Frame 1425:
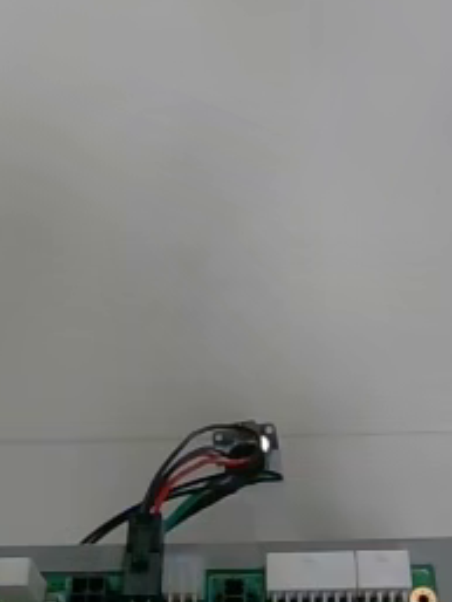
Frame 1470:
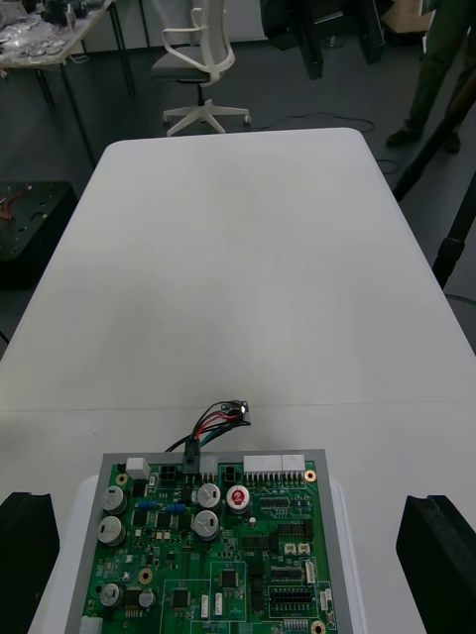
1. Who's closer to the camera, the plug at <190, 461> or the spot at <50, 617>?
the plug at <190, 461>
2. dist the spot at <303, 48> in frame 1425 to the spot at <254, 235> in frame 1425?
21.1cm
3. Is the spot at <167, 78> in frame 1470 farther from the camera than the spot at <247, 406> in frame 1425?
yes
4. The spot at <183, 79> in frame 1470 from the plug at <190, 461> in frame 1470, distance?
262.9cm
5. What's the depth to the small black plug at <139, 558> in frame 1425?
33.0cm
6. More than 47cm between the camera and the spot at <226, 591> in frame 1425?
no
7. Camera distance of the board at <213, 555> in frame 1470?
28.4cm
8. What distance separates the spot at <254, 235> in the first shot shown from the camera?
63.6cm
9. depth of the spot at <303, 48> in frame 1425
75.8cm
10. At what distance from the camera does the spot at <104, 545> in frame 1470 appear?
29.2cm
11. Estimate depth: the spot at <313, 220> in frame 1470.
81.5cm
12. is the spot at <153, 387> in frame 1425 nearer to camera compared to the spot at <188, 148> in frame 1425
yes
